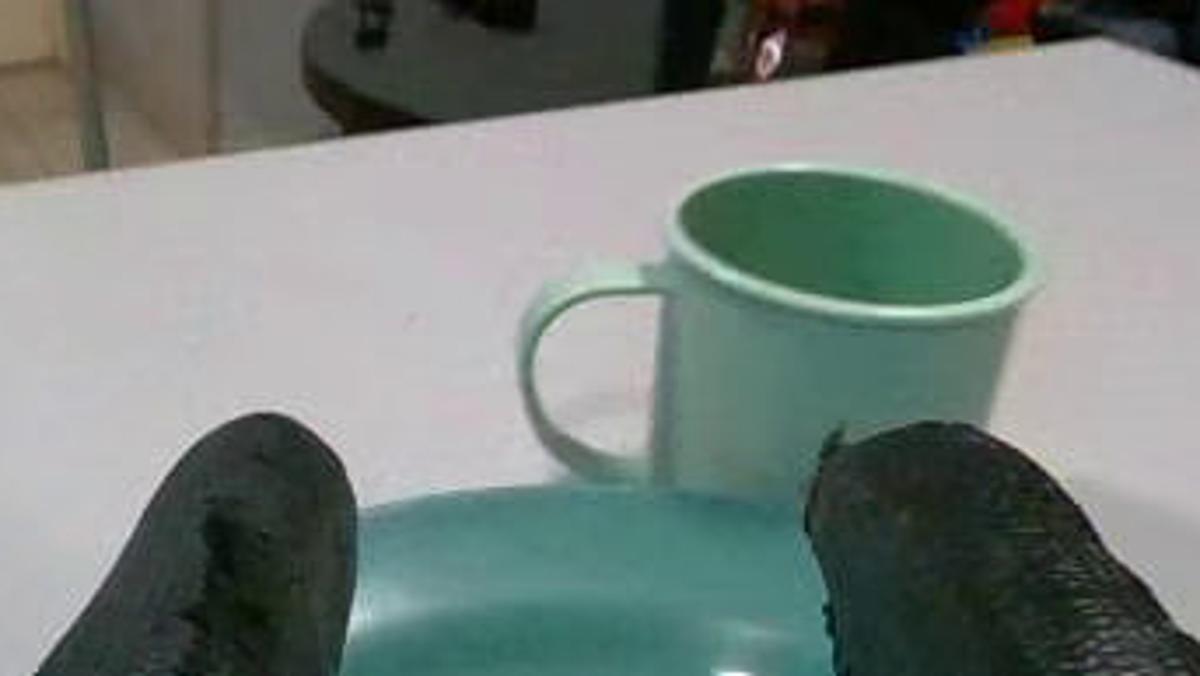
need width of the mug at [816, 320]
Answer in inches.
3.9 inches
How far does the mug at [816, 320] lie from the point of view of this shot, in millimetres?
283 millimetres
